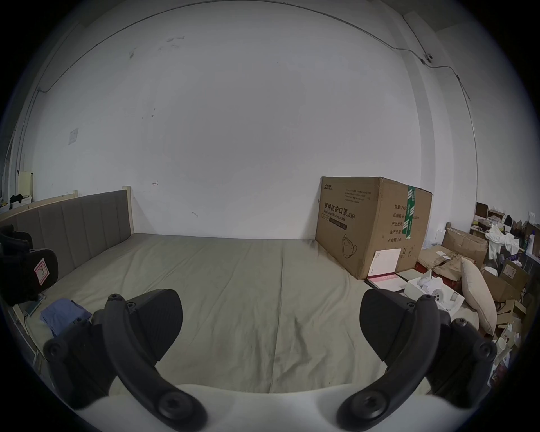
Determine whether the point at (391, 191) is positioned farther from the camera than the point at (186, 307).
a) Yes
b) No
a
I'm wondering how far the point at (152, 122) is from the point at (330, 351).
a) 814 millimetres
b) 408 millimetres
c) 1626 millimetres
d) 204 millimetres
c
Report the depth value at the point at (276, 269).
a) 749 millimetres
b) 413 millimetres
a
